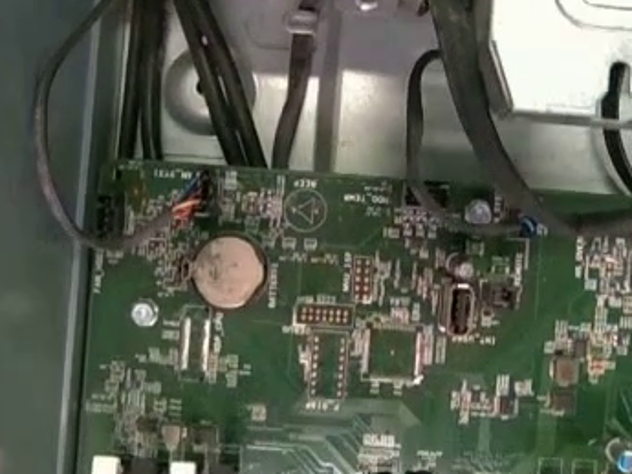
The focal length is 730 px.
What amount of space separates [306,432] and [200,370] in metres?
0.035

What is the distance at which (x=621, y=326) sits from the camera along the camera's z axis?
210 millimetres

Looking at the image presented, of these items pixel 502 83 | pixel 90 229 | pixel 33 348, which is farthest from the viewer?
pixel 90 229

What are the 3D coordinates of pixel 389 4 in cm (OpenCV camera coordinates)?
(2.3, -7.2, 22.0)

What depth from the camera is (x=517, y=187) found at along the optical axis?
0.520 ft

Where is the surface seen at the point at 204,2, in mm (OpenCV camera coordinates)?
(-33, -70, 216)

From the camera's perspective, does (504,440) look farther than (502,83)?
Yes

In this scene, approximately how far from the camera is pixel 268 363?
8.35 inches

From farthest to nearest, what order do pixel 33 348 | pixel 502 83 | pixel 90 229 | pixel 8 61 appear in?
pixel 90 229, pixel 33 348, pixel 8 61, pixel 502 83

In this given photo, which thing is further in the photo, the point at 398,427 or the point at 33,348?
the point at 398,427

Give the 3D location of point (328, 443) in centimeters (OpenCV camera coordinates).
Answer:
(0.4, 6.0, 21.2)

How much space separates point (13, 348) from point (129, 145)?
72 mm

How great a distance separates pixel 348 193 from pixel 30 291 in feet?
0.290

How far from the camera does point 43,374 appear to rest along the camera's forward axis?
19.2 centimetres

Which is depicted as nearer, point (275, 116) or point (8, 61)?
point (8, 61)

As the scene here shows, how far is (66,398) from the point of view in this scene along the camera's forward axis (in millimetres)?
207

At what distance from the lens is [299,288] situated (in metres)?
0.211

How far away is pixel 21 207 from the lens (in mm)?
171

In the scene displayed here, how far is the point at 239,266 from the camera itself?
0.205 metres

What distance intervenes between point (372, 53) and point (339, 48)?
0.034 ft

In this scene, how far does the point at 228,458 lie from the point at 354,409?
0.038m

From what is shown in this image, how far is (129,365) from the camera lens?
21.3cm

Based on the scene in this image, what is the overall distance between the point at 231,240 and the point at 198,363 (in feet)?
0.123
